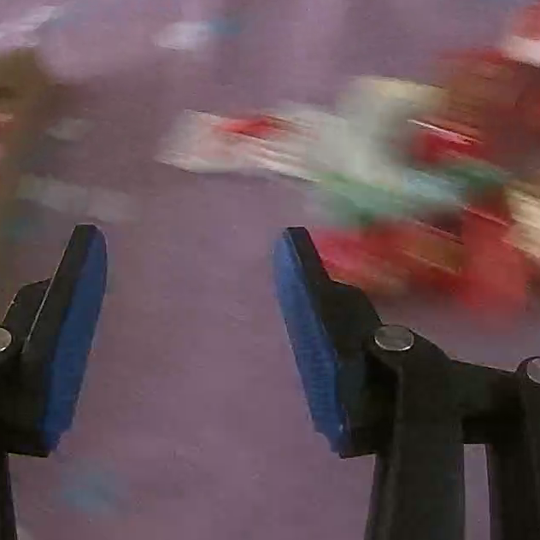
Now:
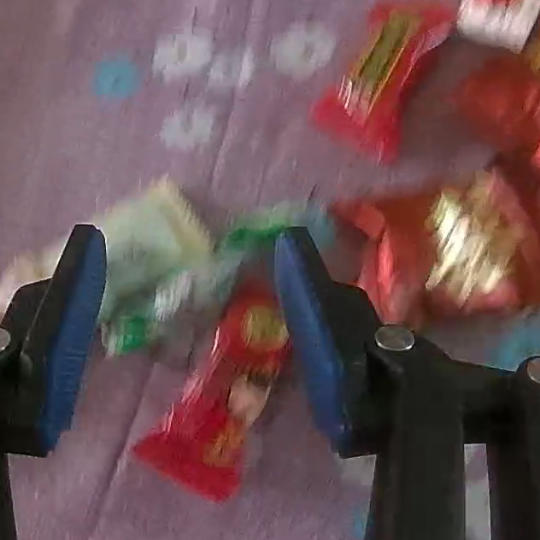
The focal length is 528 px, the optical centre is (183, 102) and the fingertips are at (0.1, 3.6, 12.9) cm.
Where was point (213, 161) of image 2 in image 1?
[329, 205]
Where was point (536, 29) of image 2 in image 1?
out of view
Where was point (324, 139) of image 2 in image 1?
[419, 172]
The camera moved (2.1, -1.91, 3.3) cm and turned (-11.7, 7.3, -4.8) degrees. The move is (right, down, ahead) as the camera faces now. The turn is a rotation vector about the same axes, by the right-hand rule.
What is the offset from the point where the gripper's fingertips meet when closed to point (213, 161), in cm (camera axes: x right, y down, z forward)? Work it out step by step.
Same point in image 1: (329, 205)
Lens distortion: too large to triangulate
Depth by eye ≈ 18.7 cm
Right of the camera = (x − centre x) × depth / focal length = (213 − 183) × 18.7 / 528 = 1.1 cm
Down from the camera = (y − centre y) × depth / focal length = (161 − 102) × 18.7 / 528 = 2.1 cm
From the fingertips = (right, down, depth) − fingertips = (1.1, 2.1, 18.7) − (0.1, 3.6, 12.9) = (1.0, -1.5, 5.8) cm
Between the fingers? no
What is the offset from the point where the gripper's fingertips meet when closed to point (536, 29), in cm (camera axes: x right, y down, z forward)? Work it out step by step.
Same point in image 1: out of view, so can't triangulate
Depth by eye ≈ 15.6 cm
Right of the camera ≈ 12.6 cm
Down from the camera ≈ -2.6 cm
From the fingertips = (right, down, depth) − fingertips = (12.6, -2.6, 15.6) − (0.1, 3.6, 12.9) = (12.5, -6.2, 2.7) cm
Between the fingers? no
